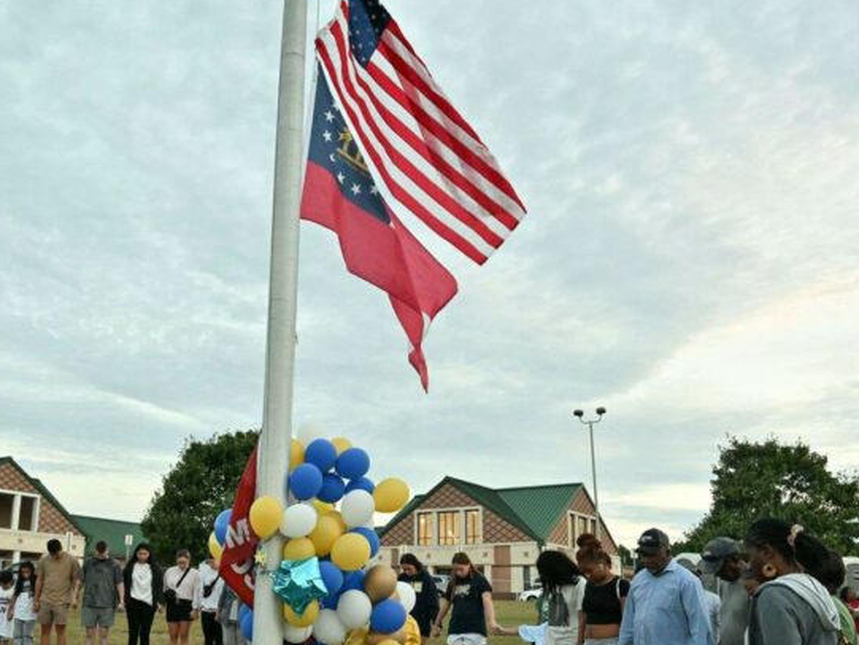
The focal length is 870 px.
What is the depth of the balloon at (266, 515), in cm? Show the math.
Endpoints: (266, 495), (266, 539)
True size ~ 29.6 cm
Size in the image = 539 - 495 = 44 px
Distance from the camera = focal length * true size / size in the image = 870 * 29.6 / 44 = 585.3 cm
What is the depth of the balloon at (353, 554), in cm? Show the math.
Endpoints: (330, 551), (371, 551)
True size ~ 28.8 cm
Size in the image = 371 - 330 = 41 px
Distance from the camera = focal length * true size / size in the image = 870 * 28.8 / 41 = 611.1 cm
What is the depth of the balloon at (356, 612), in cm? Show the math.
Endpoints: (354, 589), (354, 630)
True size ~ 28.4 cm
Size in the image = 630 - 589 = 41 px
Distance from the camera = focal length * true size / size in the image = 870 * 28.4 / 41 = 602.6 cm
